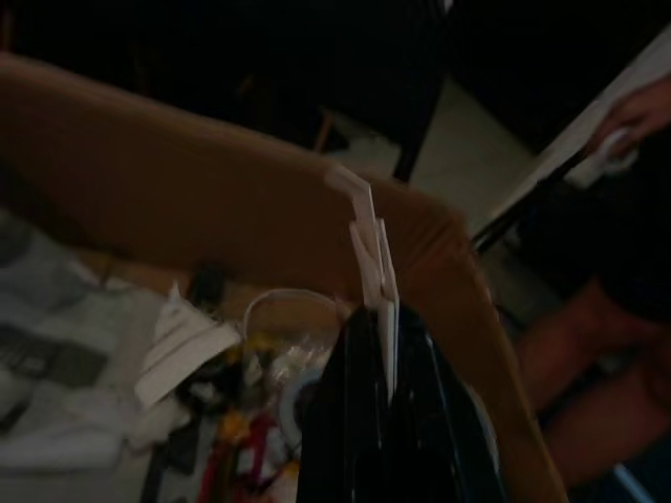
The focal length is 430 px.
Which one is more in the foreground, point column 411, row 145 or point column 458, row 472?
Of point column 411, row 145 and point column 458, row 472, the one in front from the camera's view is point column 458, row 472.

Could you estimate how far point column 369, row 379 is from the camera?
The depth of point column 369, row 379 is 3.1 inches.

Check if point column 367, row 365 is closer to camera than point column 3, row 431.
Yes

